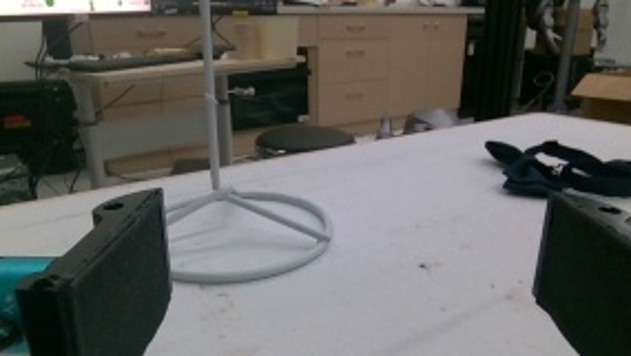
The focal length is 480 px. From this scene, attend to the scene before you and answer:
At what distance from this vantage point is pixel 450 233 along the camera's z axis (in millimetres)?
316

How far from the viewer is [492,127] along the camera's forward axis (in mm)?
630

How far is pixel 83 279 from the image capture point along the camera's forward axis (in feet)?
0.212

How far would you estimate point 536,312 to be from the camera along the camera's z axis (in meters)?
0.229

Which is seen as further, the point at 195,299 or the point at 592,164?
the point at 592,164

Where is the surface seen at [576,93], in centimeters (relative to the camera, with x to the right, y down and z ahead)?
(115.4, -37.1, 215.0)

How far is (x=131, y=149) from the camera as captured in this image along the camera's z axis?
6.067 feet

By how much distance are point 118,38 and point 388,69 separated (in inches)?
68.62

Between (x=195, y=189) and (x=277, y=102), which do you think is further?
(x=277, y=102)

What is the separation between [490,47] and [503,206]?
1.247m

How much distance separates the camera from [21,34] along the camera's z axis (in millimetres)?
2556

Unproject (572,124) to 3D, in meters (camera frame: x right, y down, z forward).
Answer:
(0.337, -0.070, 0.639)

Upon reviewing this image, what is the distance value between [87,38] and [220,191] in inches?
86.98

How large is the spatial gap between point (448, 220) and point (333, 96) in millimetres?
2818

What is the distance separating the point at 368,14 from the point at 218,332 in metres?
3.105

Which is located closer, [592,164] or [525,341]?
[525,341]

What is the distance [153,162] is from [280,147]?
1.374m

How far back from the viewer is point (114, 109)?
7.846 feet

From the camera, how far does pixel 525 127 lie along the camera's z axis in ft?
2.067

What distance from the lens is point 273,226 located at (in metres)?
0.327

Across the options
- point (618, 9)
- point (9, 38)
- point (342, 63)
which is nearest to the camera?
point (9, 38)

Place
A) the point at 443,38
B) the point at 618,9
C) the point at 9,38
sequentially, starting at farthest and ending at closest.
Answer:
the point at 618,9 → the point at 443,38 → the point at 9,38

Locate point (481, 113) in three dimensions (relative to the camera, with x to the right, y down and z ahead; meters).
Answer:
(0.528, -0.204, 1.547)
